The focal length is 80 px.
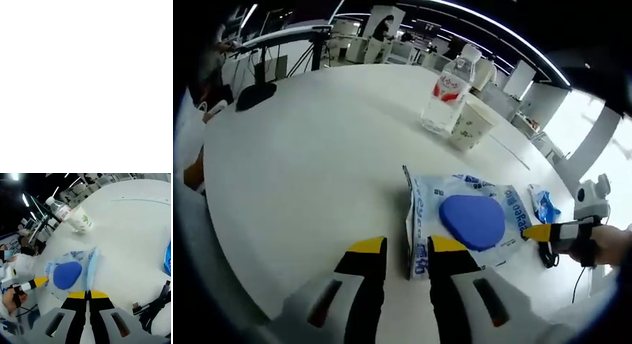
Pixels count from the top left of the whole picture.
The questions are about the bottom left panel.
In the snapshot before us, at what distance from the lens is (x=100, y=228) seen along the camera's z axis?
0.206 m

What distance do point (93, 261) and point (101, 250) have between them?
0.033m

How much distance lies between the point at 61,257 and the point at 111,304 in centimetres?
21.8

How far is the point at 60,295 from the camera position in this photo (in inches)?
6.68

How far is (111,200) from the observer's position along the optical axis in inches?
10.44

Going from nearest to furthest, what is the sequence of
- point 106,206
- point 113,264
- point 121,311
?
1. point 121,311
2. point 113,264
3. point 106,206

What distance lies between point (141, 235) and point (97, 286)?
136 mm

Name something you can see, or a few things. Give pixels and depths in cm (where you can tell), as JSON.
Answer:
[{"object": "coiled black cable", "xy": [167, 304]}, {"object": "person", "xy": [10, 269]}, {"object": "bag", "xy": [67, 274], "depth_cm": 17.1}]

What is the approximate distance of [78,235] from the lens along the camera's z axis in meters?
0.268

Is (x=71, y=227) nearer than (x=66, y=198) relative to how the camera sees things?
Yes

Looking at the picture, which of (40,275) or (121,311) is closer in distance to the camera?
(121,311)

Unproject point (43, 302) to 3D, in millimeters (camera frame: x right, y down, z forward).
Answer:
(-152, 164, 211)

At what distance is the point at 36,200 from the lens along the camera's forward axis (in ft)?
1.325

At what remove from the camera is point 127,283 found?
0.328 feet

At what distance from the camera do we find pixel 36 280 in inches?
8.03

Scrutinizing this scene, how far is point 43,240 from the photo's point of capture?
65.86 inches

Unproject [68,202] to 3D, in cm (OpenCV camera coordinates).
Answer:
(-106.9, -357.8, 372.7)

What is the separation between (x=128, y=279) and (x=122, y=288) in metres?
0.018
